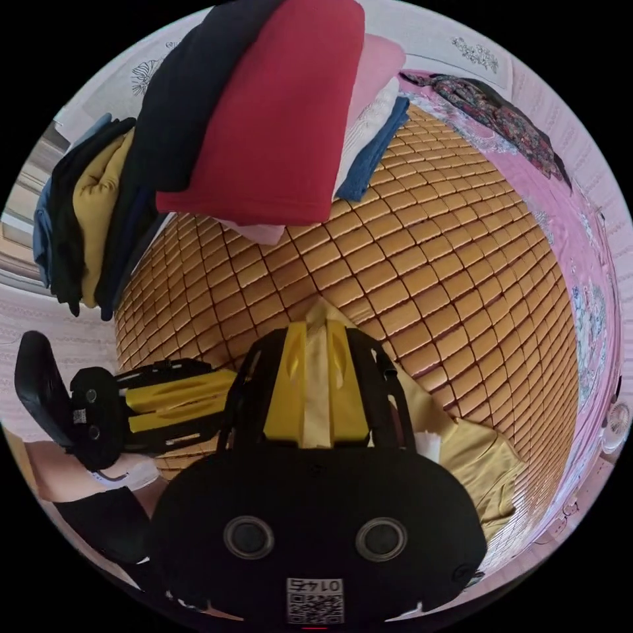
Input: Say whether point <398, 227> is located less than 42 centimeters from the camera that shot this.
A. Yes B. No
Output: A.
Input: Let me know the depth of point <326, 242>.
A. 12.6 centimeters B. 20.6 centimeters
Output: B.
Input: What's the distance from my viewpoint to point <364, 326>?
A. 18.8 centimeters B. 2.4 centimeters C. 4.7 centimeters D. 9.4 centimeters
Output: A.
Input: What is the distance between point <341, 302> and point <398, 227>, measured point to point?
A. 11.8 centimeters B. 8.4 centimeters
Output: A.
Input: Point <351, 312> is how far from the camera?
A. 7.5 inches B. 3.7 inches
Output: A.
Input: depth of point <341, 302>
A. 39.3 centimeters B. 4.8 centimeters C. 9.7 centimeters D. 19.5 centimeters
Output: D.
